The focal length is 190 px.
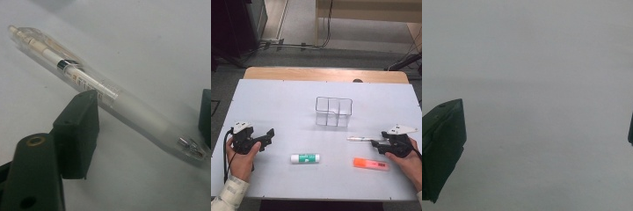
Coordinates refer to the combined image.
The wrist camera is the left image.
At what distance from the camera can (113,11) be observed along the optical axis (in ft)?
0.493

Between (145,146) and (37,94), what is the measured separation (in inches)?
2.84

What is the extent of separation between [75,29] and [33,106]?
0.065 meters

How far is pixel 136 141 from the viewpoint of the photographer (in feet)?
0.335

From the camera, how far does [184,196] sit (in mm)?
87

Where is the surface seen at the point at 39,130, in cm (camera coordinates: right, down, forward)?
(-3.6, 1.4, 11.3)

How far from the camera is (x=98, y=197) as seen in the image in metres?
0.093

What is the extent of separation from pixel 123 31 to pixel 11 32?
7.7cm

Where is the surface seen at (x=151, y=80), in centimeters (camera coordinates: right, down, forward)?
(2.9, -1.6, 11.8)

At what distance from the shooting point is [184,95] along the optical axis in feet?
0.362

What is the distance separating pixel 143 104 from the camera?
10.9cm

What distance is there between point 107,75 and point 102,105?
0.070 feet

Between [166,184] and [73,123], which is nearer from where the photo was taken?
[73,123]

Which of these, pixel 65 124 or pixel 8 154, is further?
pixel 8 154

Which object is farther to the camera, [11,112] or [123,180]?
[11,112]

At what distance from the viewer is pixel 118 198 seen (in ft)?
0.299

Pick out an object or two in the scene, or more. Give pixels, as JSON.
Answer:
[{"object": "clear white pen", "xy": [99, 94]}]

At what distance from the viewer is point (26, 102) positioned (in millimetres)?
122
